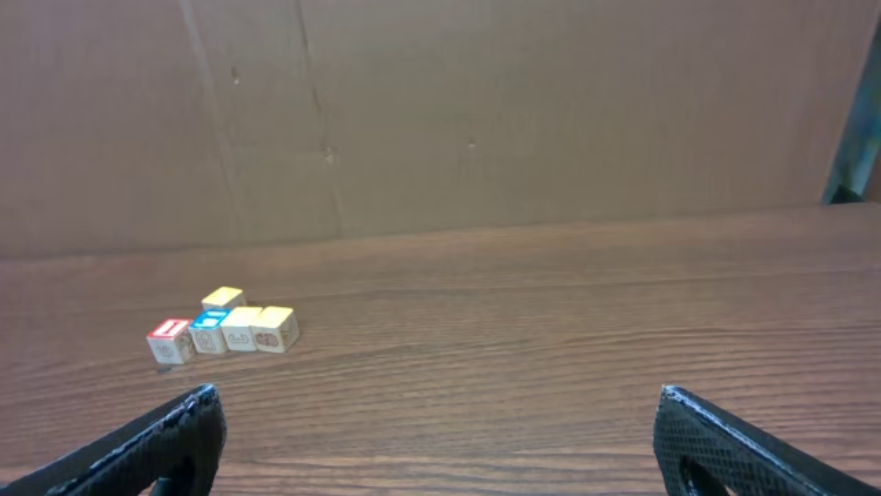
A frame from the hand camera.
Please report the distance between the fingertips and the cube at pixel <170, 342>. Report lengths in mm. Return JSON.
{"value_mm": 399}
